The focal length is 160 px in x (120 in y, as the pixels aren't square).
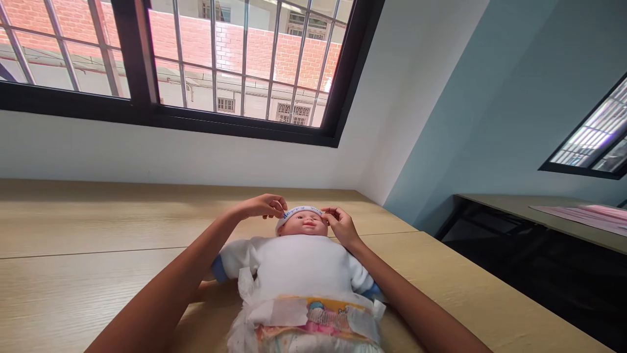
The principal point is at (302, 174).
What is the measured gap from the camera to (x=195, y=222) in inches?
17.46

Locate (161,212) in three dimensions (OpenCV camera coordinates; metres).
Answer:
(-0.420, 0.150, 0.478)

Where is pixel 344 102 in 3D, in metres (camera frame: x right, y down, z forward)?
(0.176, -0.405, 0.671)

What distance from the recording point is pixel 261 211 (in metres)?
0.315

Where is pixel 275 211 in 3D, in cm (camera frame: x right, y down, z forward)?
(-5.8, 10.5, 34.1)

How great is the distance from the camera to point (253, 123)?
63.4 cm

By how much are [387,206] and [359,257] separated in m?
0.496

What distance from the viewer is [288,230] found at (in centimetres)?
32.7

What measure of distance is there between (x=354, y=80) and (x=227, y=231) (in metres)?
0.795

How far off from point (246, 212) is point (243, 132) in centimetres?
50.2

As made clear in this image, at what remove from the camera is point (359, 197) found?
765 millimetres

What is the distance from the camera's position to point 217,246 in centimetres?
25.9

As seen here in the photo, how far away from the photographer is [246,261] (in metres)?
0.264

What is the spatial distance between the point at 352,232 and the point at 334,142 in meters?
0.547

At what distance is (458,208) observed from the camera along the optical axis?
115.7 centimetres

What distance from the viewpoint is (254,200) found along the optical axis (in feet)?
1.022
